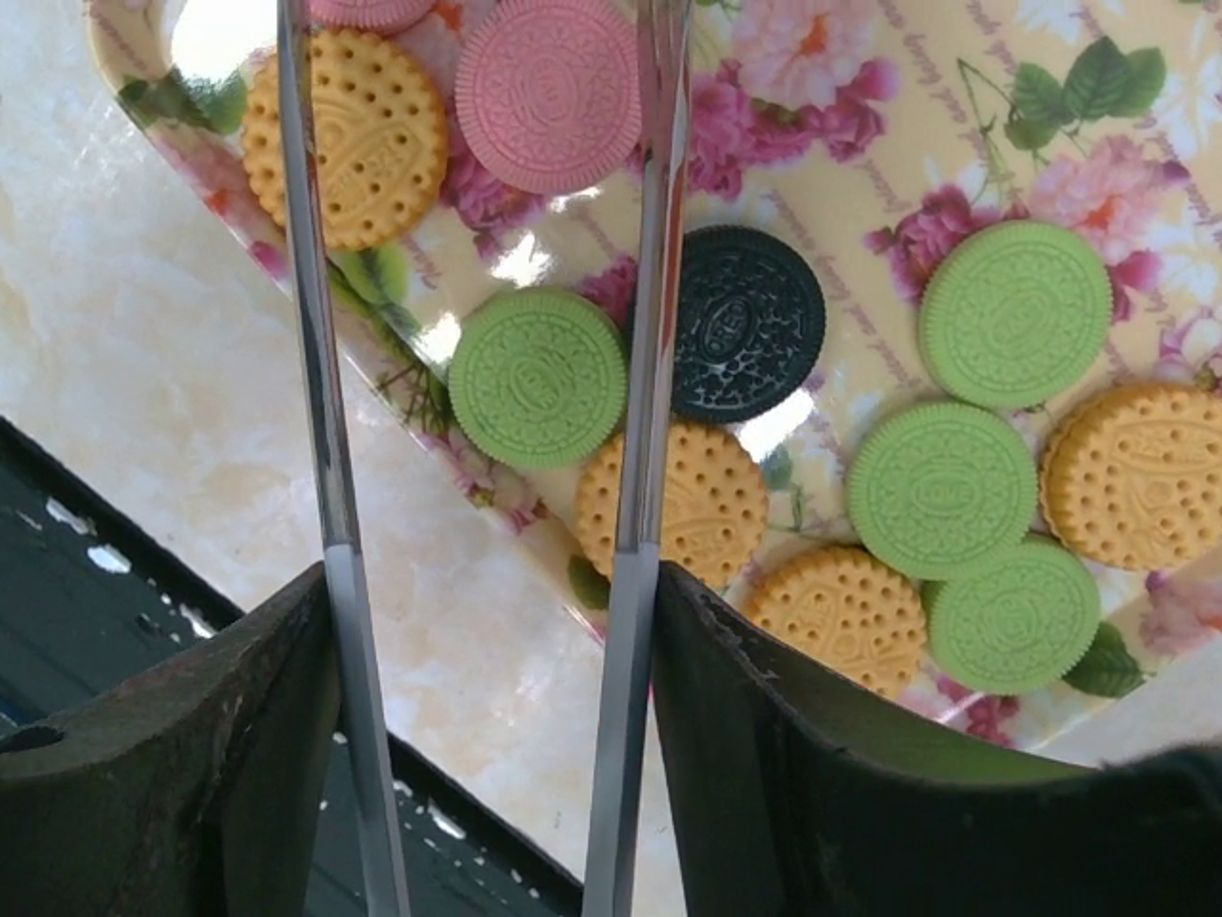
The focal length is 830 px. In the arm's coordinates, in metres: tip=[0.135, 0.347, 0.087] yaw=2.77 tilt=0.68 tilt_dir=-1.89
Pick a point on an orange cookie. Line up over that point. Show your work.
Orange cookie: at (1148, 476)
Spot straight below the gripper: (515, 493)
Offset right in the image ≈ 0.156 m
Offset up in the image ≈ 0.008 m
Image right, in the arm's axes = (cos(yaw), sin(yaw)) = (cos(2.77), sin(2.77)) = (-0.932, 0.363)
Image up, in the arm's axes = (-sin(yaw), cos(yaw)) = (-0.363, -0.932)
Move = offset right * image right + offset up * image up = 0.156 * (-0.932, 0.363) + 0.008 * (-0.363, -0.932) = (-0.148, 0.049) m
New position = tip + move = (0.135, 0.347) + (-0.148, 0.049) = (-0.013, 0.396) m
Distance to move = sqrt((-0.148)^2 + 0.049^2) = 0.156 m
Lined up before the move (within 0.02 m)? 0.156 >= 0.02, so no
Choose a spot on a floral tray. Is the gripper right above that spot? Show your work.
Floral tray: at (905, 123)
Spot straight below the gripper: (515, 493)
Offset right in the image ≈ 0.091 m
Offset up in the image ≈ 0.091 m
Image right, in the arm's axes = (cos(yaw), sin(yaw)) = (cos(2.77), sin(2.77)) = (-0.932, 0.363)
Image up, in the arm's axes = (-sin(yaw), cos(yaw)) = (-0.363, -0.932)
Move = offset right * image right + offset up * image up = 0.091 * (-0.932, 0.363) + 0.091 * (-0.363, -0.932) = (-0.118, -0.052) m
New position = tip + move = (0.135, 0.347) + (-0.118, -0.052) = (0.017, 0.295) m
Distance to move = sqrt((-0.118)^2 + (-0.052)^2) = 0.129 m
Lined up (within 0.02 m)? 0.129 >= 0.02, so no
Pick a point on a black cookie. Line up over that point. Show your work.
Black cookie: at (749, 342)
Spot straight below the gripper: (515, 493)
Offset right in the image ≈ 0.055 m
Offset up in the image ≈ 0.040 m
Image right, in the arm's axes = (cos(yaw), sin(yaw)) = (cos(2.77), sin(2.77)) = (-0.932, 0.363)
Image up, in the arm's axes = (-sin(yaw), cos(yaw)) = (-0.363, -0.932)
Move = offset right * image right + offset up * image up = 0.055 * (-0.932, 0.363) + 0.040 * (-0.363, -0.932) = (-0.066, -0.017) m
New position = tip + move = (0.135, 0.347) + (-0.066, -0.017) = (0.069, 0.330) m
Distance to move = sqrt((-0.066)^2 + (-0.017)^2) = 0.068 m
Lined up before the move (within 0.02 m)? 0.068 >= 0.02, so no
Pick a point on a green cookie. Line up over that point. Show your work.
Green cookie: at (1018, 291)
Spot straight below the gripper: (515, 493)
Offset right in the image ≈ 0.119 m
Offset up in the image ≈ 0.053 m
Image right, in the arm's axes = (cos(yaw), sin(yaw)) = (cos(2.77), sin(2.77)) = (-0.932, 0.363)
Image up, in the arm's axes = (-sin(yaw), cos(yaw)) = (-0.363, -0.932)
Move = offset right * image right + offset up * image up = 0.119 * (-0.932, 0.363) + 0.053 * (-0.363, -0.932) = (-0.130, -0.006) m
New position = tip + move = (0.135, 0.347) + (-0.130, -0.006) = (0.005, 0.341) m
Distance to move = sqrt((-0.130)^2 + (-0.006)^2) = 0.130 m
Lined up before the move (within 0.02 m)? 0.130 >= 0.02, so no
